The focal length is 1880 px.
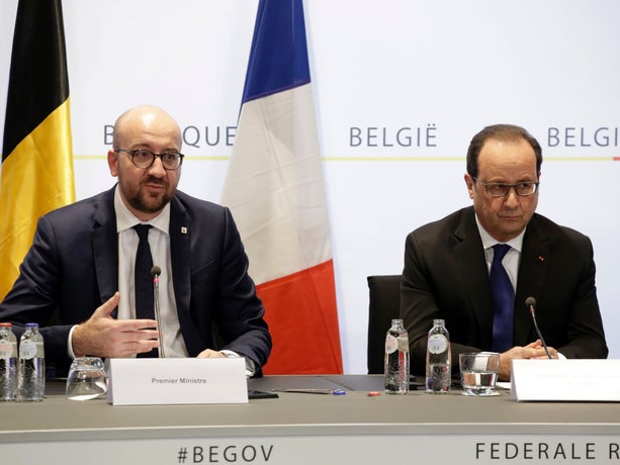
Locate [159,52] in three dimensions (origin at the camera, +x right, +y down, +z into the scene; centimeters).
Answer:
(-72, -87, 907)

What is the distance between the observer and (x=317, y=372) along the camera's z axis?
342 inches

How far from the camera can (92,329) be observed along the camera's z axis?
217 inches

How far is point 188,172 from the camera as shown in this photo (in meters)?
9.13

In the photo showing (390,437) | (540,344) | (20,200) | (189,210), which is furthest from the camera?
(20,200)

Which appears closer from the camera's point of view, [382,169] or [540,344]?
[540,344]

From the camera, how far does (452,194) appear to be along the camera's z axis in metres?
9.26

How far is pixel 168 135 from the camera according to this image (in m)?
6.66

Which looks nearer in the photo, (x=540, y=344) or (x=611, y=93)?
(x=540, y=344)

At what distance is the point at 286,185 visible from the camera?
872cm

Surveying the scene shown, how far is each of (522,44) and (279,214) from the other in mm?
1579

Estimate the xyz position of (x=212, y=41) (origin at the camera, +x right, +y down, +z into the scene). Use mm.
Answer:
(-471, -926, 9149)

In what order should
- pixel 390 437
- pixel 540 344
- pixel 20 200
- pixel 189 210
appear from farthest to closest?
pixel 20 200
pixel 189 210
pixel 540 344
pixel 390 437

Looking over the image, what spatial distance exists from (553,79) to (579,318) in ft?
9.50

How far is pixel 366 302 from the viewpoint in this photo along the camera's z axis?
9.29 metres

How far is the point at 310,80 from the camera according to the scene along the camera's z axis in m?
8.89

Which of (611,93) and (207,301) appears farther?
(611,93)

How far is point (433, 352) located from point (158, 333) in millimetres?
790

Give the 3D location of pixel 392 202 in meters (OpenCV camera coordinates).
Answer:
(0.41, -0.15, 9.25)

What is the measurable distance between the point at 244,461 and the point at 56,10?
5.02 meters

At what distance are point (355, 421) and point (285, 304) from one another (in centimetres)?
479

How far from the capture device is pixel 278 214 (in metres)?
8.68

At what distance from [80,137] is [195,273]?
241cm
